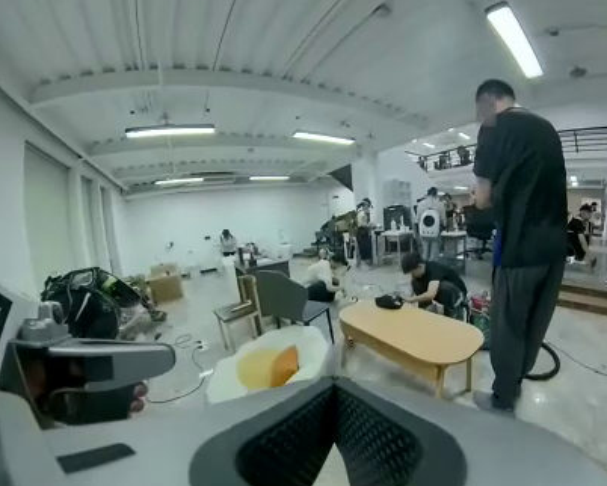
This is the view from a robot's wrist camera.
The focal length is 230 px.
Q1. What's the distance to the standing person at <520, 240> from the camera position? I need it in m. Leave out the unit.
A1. 0.72

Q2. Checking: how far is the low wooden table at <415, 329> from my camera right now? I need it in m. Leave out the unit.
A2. 1.24

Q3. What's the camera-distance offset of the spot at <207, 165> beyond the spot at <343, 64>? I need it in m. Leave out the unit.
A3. 3.07

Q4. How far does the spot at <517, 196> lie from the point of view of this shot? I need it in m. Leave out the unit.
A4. 0.70

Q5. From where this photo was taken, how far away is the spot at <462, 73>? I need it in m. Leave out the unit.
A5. 2.19

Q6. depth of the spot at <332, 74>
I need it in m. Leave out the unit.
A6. 2.56

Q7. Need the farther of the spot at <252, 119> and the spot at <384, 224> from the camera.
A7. spot at <384, 224>

